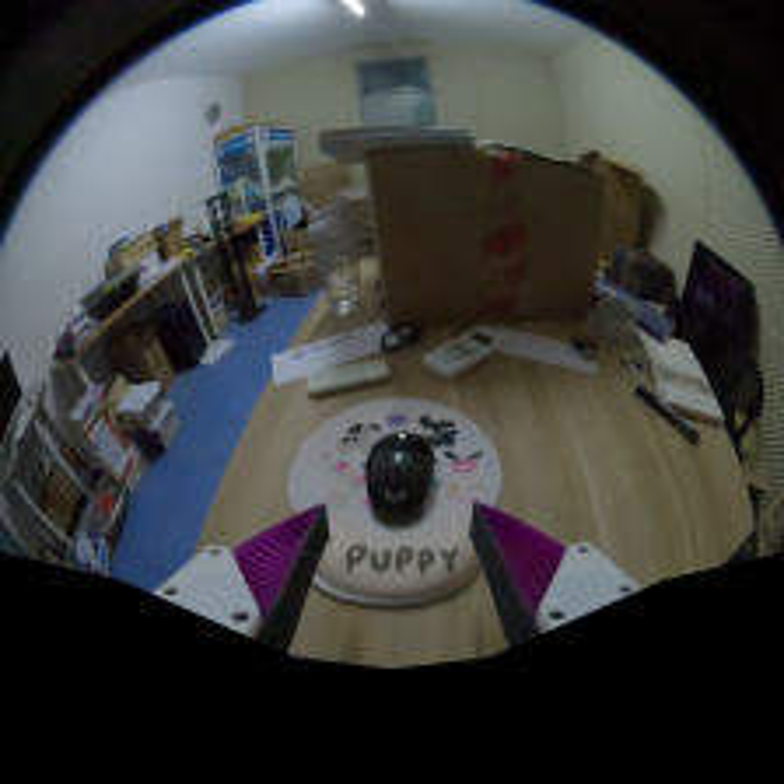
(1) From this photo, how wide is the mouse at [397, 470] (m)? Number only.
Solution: 0.063
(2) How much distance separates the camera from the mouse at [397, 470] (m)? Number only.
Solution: 0.280
